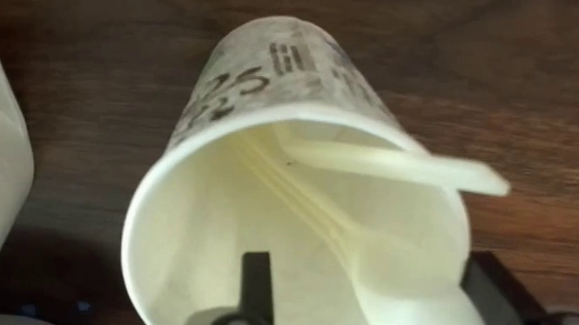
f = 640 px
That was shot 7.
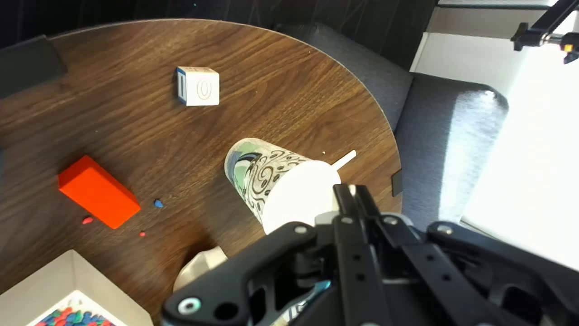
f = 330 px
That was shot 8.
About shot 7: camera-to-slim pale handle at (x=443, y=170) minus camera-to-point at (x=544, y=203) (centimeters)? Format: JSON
{"result_cm": -15.2}

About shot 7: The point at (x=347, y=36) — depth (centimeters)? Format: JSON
{"result_cm": 25.9}

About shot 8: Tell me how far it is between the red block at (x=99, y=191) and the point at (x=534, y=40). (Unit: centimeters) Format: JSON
{"result_cm": 61.9}

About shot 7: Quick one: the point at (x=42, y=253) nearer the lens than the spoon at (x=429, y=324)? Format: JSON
{"result": false}

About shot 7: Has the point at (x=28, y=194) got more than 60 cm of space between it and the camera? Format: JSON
{"result": false}

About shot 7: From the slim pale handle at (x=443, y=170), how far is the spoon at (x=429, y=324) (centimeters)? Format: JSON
{"result_cm": 4.1}

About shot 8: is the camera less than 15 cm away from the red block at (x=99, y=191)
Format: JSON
{"result": false}

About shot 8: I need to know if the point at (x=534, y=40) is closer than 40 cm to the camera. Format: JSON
{"result": false}

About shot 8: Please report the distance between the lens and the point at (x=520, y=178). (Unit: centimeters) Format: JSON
{"result_cm": 157.9}

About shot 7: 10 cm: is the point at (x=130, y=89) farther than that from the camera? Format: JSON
{"result": true}

